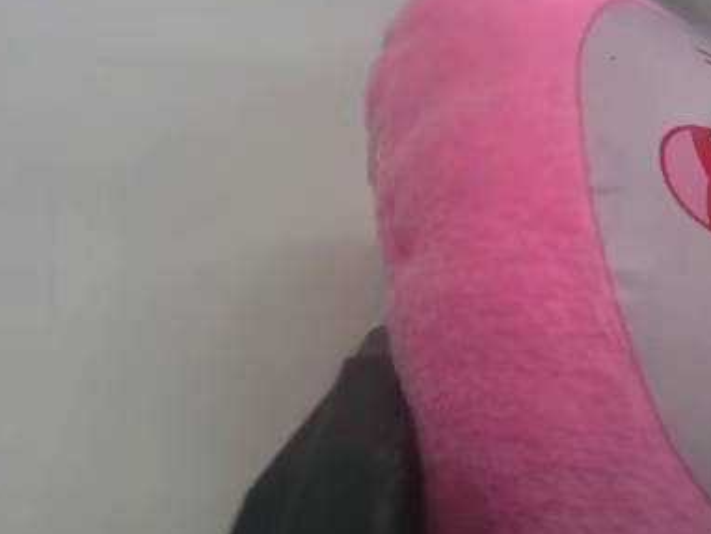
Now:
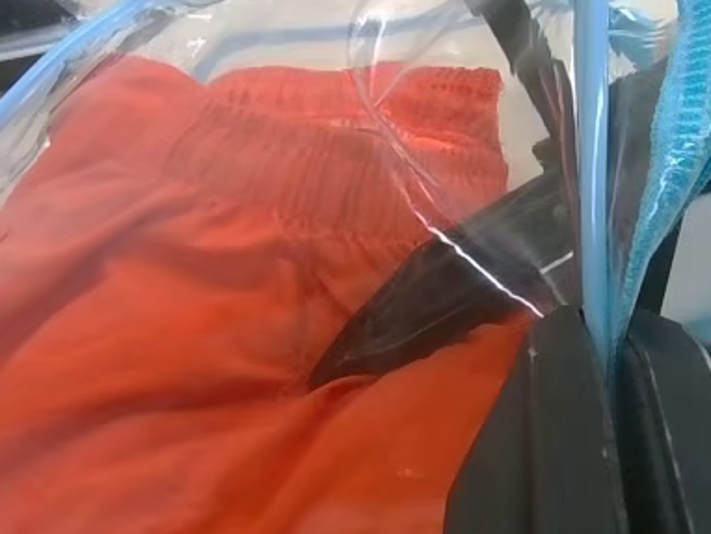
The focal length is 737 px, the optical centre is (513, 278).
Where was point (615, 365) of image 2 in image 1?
on the gripper
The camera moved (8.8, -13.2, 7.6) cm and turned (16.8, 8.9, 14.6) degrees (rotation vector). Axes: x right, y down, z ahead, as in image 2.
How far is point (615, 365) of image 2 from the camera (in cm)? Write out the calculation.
Match in image 1: it moves with the camera, so can't triangulate
Estimated depth: about 8.3 cm
